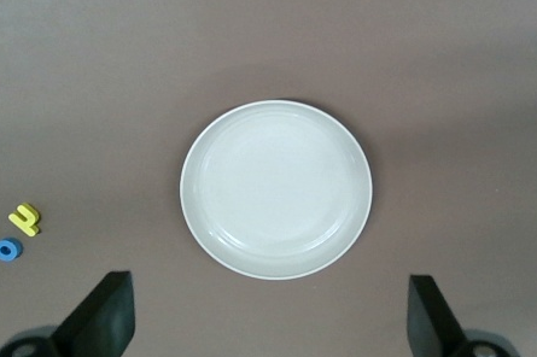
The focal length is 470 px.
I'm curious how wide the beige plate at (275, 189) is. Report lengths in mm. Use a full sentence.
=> The real-world width of the beige plate at (275, 189) is close to 199 millimeters.
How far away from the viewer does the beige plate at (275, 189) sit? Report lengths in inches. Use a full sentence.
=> The z-distance from the camera to the beige plate at (275, 189) is 19.8 inches.
